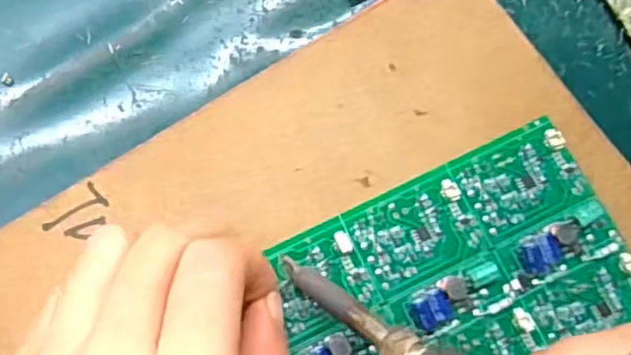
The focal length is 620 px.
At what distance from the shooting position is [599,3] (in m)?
0.300

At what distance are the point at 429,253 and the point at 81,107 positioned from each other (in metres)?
0.151

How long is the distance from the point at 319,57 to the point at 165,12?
0.232 feet

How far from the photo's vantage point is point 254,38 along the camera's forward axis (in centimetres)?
26.8

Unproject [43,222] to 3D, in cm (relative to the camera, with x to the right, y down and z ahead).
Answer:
(-10.5, 1.7, 22.6)

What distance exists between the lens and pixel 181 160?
239mm

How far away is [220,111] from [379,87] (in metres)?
0.065

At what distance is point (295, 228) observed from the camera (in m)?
0.242

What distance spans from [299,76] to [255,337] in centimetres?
10.8

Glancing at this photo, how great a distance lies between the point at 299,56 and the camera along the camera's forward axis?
25.5 centimetres

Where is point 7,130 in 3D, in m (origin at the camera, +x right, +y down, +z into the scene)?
(-0.130, -0.020, 0.243)

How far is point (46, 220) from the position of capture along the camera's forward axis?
0.227 meters

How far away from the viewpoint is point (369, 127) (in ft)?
0.834

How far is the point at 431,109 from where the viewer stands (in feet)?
0.850

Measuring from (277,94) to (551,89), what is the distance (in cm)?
11.2

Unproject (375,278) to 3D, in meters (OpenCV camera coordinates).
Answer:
(0.019, 0.035, 0.232)

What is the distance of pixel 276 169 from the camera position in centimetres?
24.5

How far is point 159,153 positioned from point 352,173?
0.076 metres
